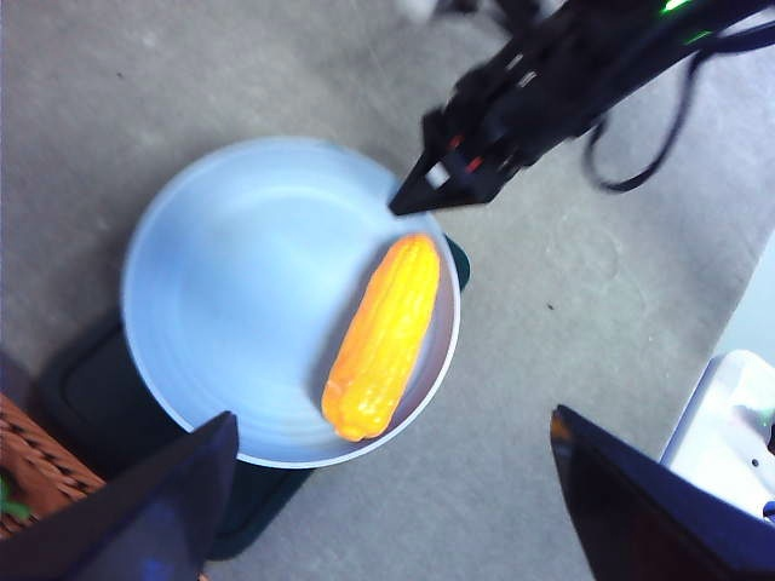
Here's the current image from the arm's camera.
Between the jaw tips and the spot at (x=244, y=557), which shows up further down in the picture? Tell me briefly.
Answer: In the picture, the spot at (x=244, y=557) appears further down.
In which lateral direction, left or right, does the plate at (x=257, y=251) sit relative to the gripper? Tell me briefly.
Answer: For the plate at (x=257, y=251), it's left.
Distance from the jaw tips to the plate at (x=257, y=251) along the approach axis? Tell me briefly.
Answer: Close to 26.9 cm.
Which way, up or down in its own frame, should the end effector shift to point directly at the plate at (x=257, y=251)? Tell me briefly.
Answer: Move down.
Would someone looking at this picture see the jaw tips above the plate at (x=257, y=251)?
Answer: No.
